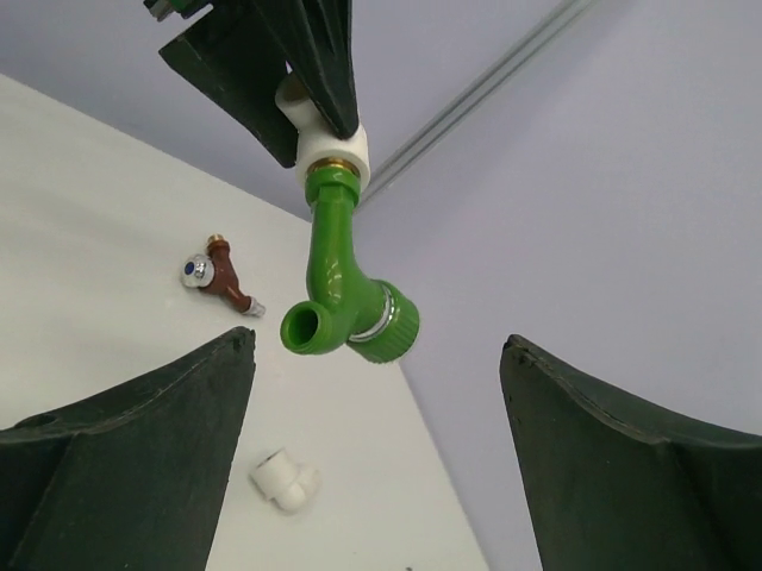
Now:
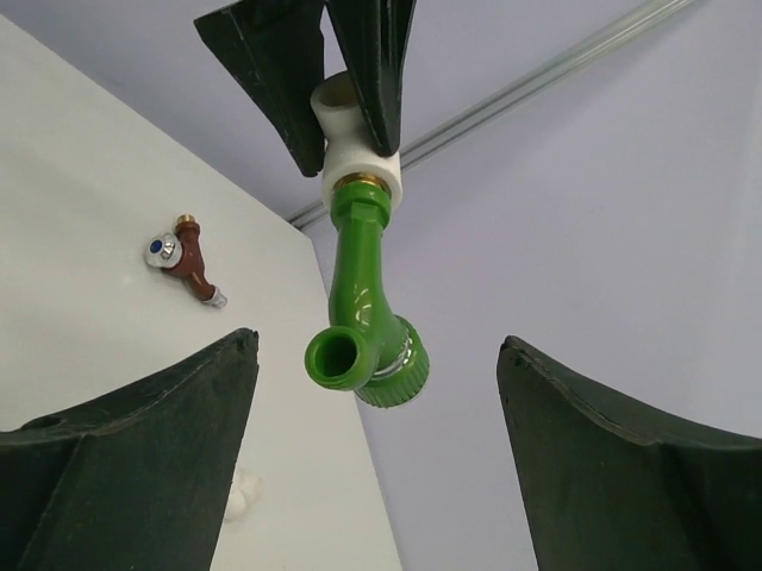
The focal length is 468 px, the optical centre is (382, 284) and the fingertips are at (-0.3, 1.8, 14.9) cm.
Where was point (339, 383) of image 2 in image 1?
[308, 349]
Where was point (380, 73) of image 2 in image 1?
[321, 66]
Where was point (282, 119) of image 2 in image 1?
[252, 121]
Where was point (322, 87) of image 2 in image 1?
[283, 85]
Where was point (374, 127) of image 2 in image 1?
[328, 115]
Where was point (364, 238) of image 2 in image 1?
[334, 217]
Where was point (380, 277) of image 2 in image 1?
[352, 249]
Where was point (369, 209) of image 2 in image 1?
[335, 191]
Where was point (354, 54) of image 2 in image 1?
[293, 53]
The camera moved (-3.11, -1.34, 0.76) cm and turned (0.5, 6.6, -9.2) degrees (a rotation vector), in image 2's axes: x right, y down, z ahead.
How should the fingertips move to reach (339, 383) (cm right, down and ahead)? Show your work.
Match in image 1: (308, 349)
Lens distortion: small
Corrected for the turn = (308, 349) rotated by (-0.5, -6.6, 9.2) degrees = (241, 338)
Disparity in x = 241 - 339 = -98 px
Pixels from centre = 241 - 382 = -141 px
Depth = (focal length · move right - pixels from centre · move ahead) / disparity = (468 · (-3.11) - (-141) · 0.76) / (-98) = (-1455.48 - (-107.16)) / (-98) = -1348.32 / (-98) = 13.8 cm
Right of the camera = (x - centre x) · depth / focal length = (339 - 382) · 13.8 / 468 = -1.3 cm
Down from the camera = (y - centre y) · depth / focal length = (383 - 284) · 13.8 / 468 = 2.9 cm
Offset = (right, down, depth) - fingertips = (-1.3, 2.9, 13.8) - (-0.3, 1.8, 14.9) = (-1.0, 1.1, -1.1) cm
If I closed now, would that point be between the fingertips? yes
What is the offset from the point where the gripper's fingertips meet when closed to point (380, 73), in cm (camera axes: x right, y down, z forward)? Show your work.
Match in image 1: (321, 66)
Lens distortion: small
Corrected for the turn = (321, 66) rotated by (-0.5, -6.6, 9.2) degrees = (302, 56)
Disparity in x = 302 - 380 = -78 px
Pixels from centre = 302 - 382 = -80 px
Depth = (focal length · move right - pixels from centre · move ahead) / disparity = (468 · (-3.11) - (-80) · 0.76) / (-78) = (-1455.48 - (-60.8)) / (-78) = -1394.68 / (-78) = 17.9 cm
Right of the camera = (x - centre x) · depth / focal length = (380 - 382) · 17.9 / 468 = -0.1 cm
Down from the camera = (y - centre y) · depth / focal length = (73 - 284) · 17.9 / 468 = -8.1 cm
Offset = (right, down, depth) - fingertips = (-0.1, -8.1, 17.9) - (-0.3, 1.8, 14.9) = (0.2, -9.9, 3.0) cm
If I closed now, would that point be between the fingertips? no
